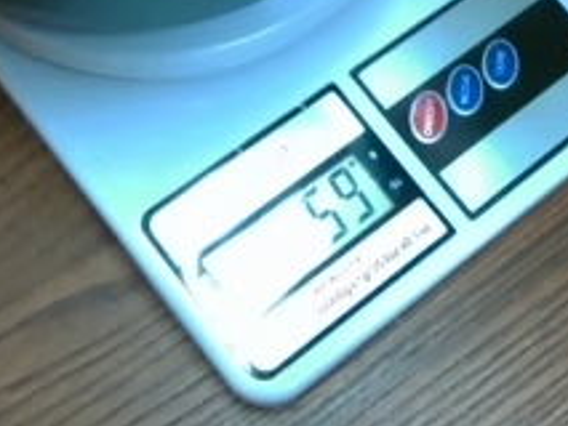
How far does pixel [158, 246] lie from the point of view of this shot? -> It's about 235 mm away.
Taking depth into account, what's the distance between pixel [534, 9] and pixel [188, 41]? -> About 106 mm, straight-line.
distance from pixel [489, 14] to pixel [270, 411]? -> The distance is about 133 mm.
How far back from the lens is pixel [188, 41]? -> 233 mm, roughly.
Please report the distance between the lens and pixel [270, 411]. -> 238 mm, roughly.
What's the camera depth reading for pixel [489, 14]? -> Looks like 256 mm.
